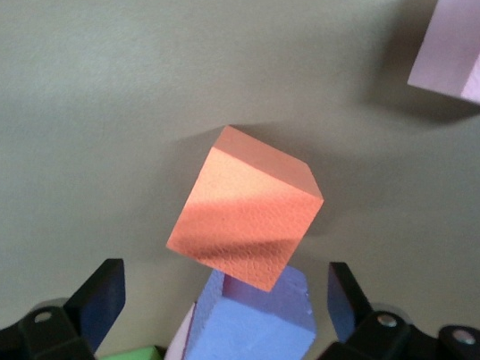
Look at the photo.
Nudge the pink block at <475, 54> a little rightward in the picture: are the light blue block at <242, 322> and the pink block at <475, 54> then further apart or closer together?
a) closer together
b) further apart

b

If the aim is to nudge the light blue block at <242, 322> so it ends up nearer the pink block at <475, 54>, should the gripper contact the light blue block at <242, 322> on its left or right side from the camera's perspective?
a) right
b) left

b

